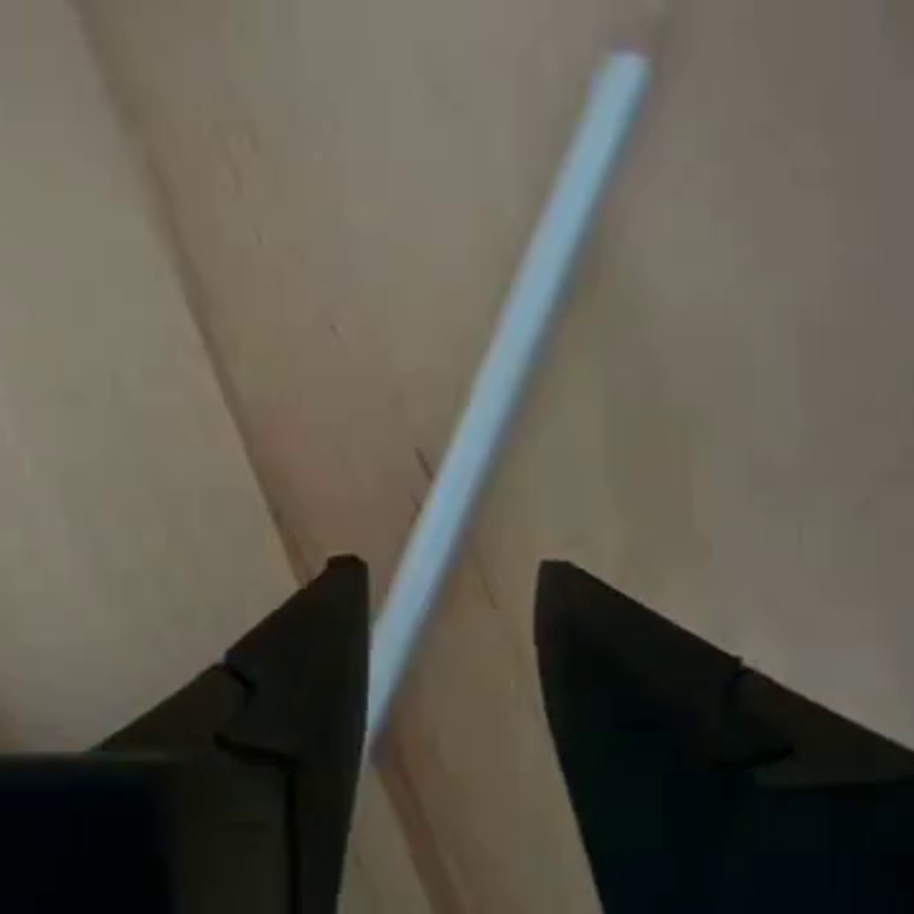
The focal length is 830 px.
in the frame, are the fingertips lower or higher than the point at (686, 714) higher
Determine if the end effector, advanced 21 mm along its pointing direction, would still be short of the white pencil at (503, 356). yes
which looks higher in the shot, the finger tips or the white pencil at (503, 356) the white pencil at (503, 356)
